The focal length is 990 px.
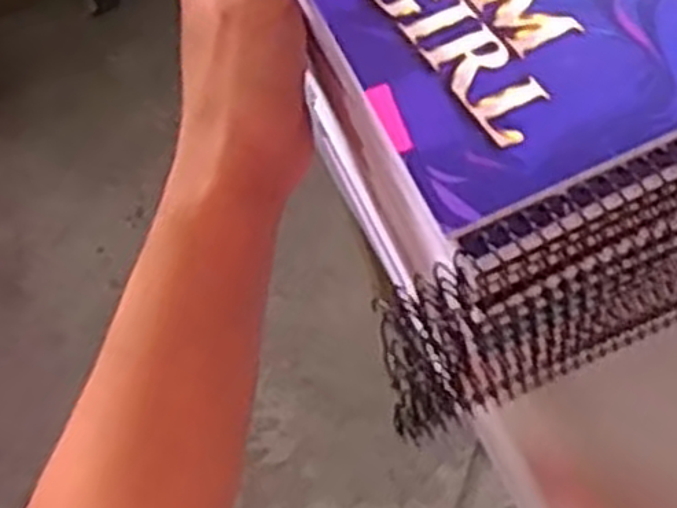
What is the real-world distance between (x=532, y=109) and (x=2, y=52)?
1334mm

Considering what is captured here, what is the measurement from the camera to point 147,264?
33.7cm

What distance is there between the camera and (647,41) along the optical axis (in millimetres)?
277

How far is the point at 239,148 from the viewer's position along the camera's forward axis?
0.319m

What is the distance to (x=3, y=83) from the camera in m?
1.440

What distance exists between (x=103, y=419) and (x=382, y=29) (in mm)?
165

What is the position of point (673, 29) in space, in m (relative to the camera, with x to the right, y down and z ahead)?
(0.098, -0.066, 0.278)

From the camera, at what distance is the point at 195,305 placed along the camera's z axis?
34.1 cm

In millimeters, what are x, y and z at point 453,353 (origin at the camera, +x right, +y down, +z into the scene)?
(48, 39, 405)

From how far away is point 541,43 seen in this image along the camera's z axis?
0.919 feet

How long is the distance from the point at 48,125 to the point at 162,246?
1141 mm

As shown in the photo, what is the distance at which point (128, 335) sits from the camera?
343 mm

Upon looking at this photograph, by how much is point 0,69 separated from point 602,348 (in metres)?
1.233

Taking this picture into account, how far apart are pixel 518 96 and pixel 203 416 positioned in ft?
0.536

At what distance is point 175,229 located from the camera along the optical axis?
326 mm

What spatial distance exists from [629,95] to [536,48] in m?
0.030

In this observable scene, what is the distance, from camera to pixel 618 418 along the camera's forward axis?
0.422m

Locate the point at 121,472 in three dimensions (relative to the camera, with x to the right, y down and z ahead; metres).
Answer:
(-0.072, 0.072, 0.346)
